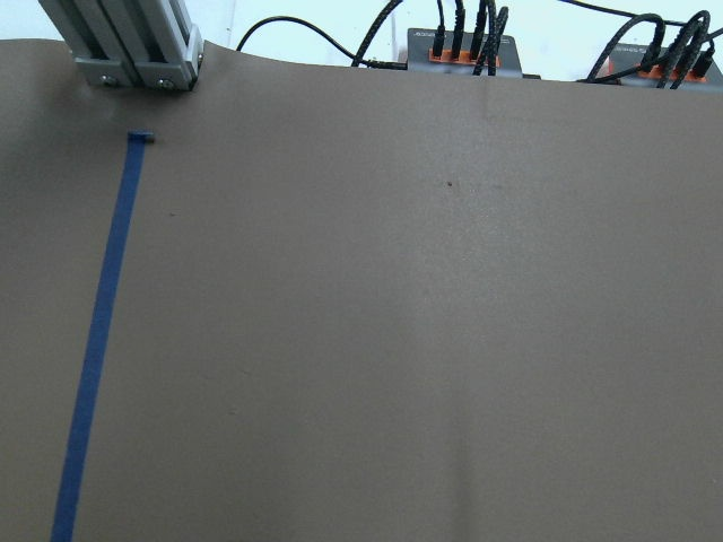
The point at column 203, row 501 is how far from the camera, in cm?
25.5 cm.
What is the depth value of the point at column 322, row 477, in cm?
26.1 cm.
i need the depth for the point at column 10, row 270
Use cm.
28.3 cm.
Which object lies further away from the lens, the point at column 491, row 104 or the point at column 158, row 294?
The point at column 491, row 104.
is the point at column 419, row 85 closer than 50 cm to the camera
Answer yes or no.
Yes.
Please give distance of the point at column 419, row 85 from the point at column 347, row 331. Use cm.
16.4 cm.
